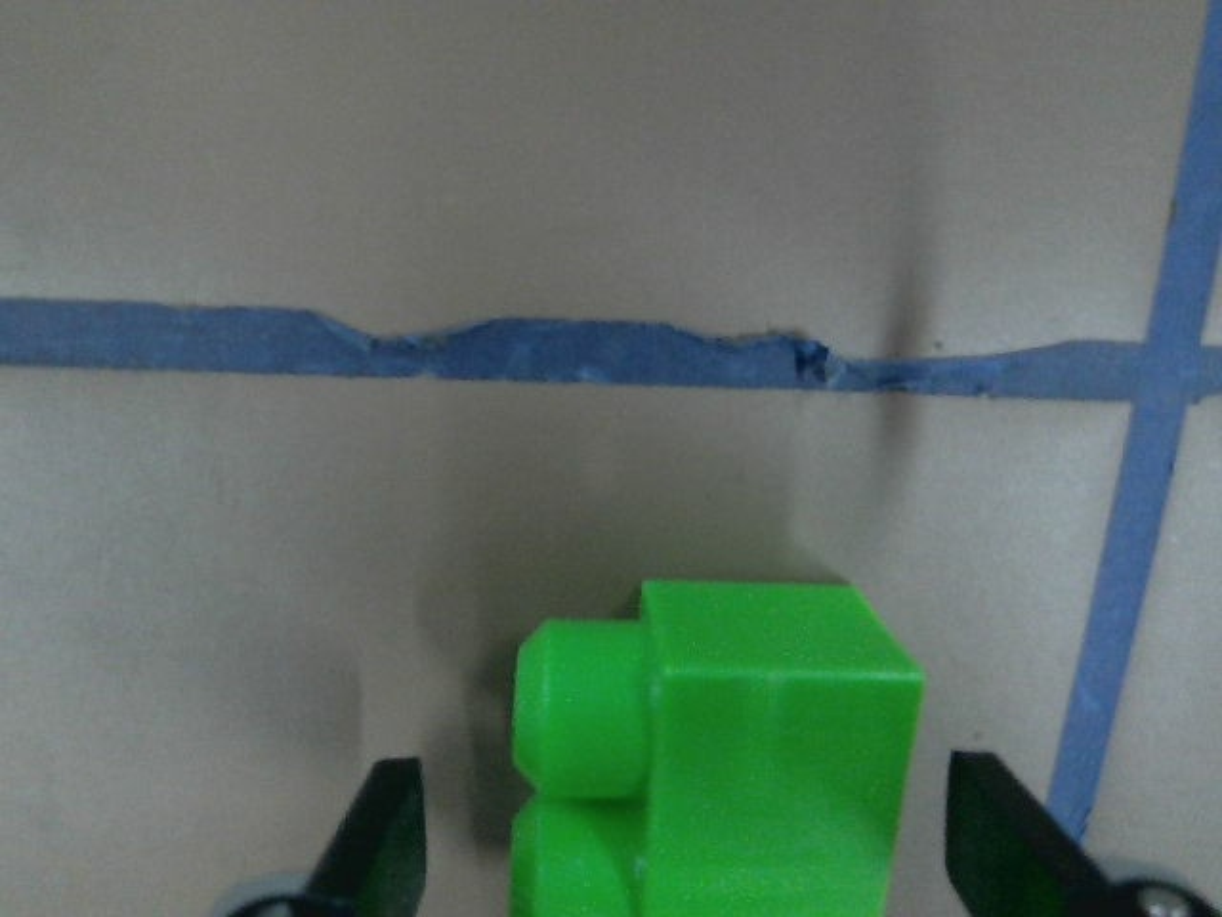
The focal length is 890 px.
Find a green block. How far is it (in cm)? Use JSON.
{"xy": [715, 746], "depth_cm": 12.3}
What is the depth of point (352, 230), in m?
0.132
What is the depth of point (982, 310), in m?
0.143
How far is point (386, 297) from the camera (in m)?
0.135
